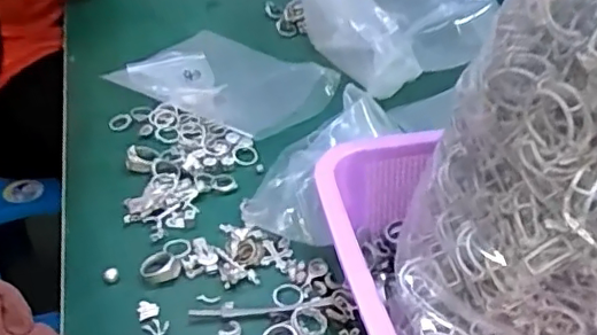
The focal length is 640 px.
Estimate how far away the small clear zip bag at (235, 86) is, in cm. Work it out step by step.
Opposite edges: (104, 75), (338, 85)
True size ≈ 22.7 cm
Apparent size = √((338 − 104)² + (85 − 75)²) = 234 px
Depth = focal length × true size / apparent size = 640 × 22.7 / 234 = 62.1 cm
